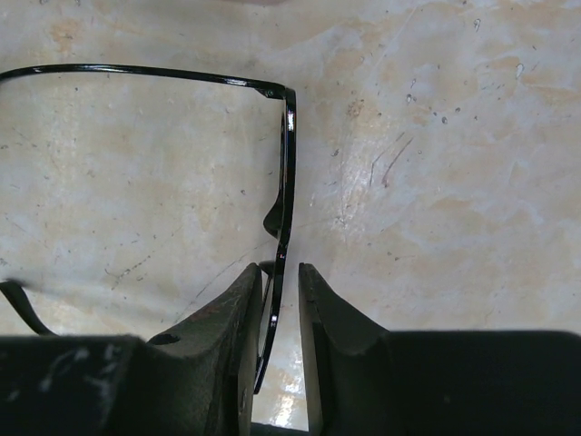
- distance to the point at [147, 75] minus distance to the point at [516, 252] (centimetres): -3.6
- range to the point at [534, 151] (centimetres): 17.8
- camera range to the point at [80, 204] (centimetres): 18.3
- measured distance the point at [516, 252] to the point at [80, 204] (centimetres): 23.8
